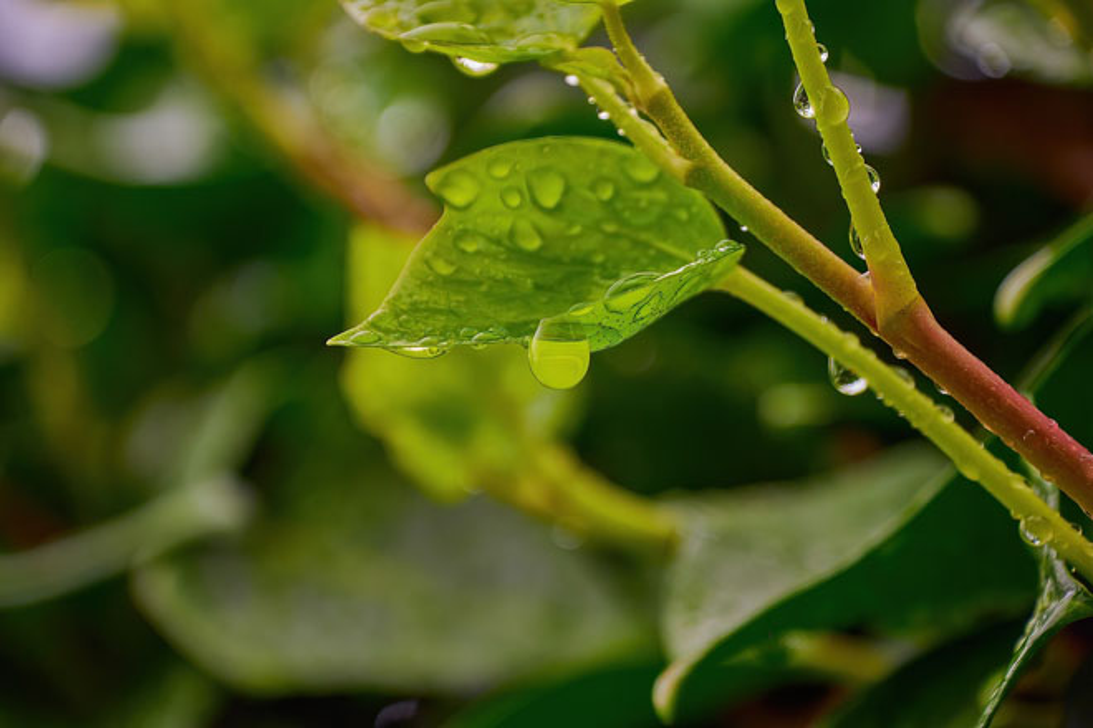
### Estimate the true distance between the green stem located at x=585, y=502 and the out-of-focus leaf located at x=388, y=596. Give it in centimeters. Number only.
3.1

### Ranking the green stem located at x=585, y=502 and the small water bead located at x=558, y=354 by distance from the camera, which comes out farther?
green stem

